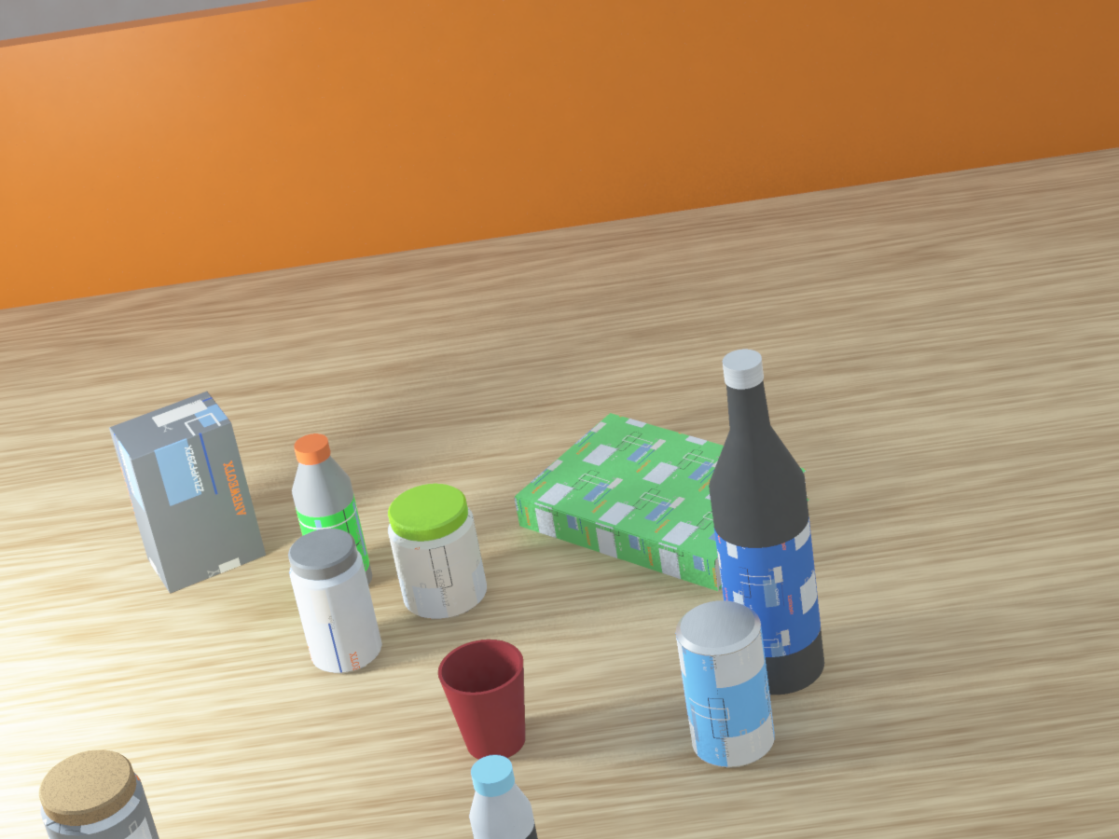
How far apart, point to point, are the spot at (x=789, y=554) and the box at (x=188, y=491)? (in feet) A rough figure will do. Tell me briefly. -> About 2 feet.
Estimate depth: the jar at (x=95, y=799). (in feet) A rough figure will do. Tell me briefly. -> Its depth is about 6 feet.
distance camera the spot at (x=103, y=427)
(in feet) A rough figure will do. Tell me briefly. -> It's roughly 8 feet from the lens.
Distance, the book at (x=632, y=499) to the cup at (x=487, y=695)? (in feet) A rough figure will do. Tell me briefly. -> I get 1 foot.
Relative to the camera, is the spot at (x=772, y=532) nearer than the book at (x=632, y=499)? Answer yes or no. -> Yes.
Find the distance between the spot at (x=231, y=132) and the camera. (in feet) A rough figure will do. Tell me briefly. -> Depth: 9 feet.
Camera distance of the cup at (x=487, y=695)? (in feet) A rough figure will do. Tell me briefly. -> Looks like 6 feet.
